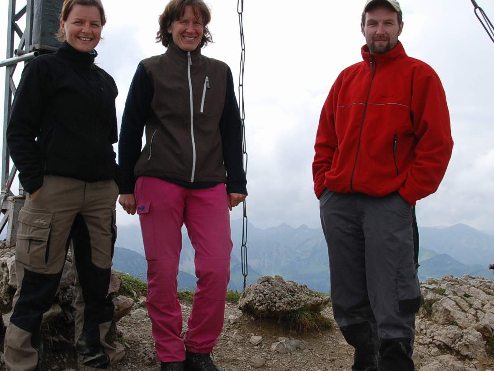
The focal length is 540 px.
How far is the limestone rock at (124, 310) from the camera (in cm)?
465.6
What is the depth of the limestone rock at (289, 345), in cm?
510.5
